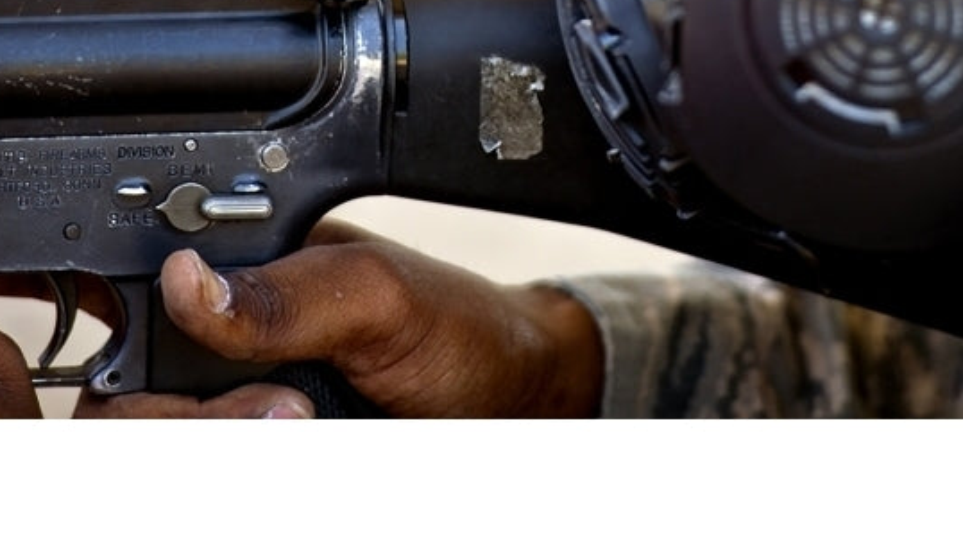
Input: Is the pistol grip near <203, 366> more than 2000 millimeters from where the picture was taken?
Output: No.
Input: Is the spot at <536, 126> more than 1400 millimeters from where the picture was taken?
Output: No.
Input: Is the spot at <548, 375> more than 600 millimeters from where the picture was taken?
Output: Yes.
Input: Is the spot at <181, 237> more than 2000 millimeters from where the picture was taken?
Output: No.
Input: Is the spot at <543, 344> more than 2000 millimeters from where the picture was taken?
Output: No.
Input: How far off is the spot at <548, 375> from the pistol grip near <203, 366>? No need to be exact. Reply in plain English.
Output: The 3D distance between the pistol grip near <203, 366> and the spot at <548, 375> comes to 143 millimeters.
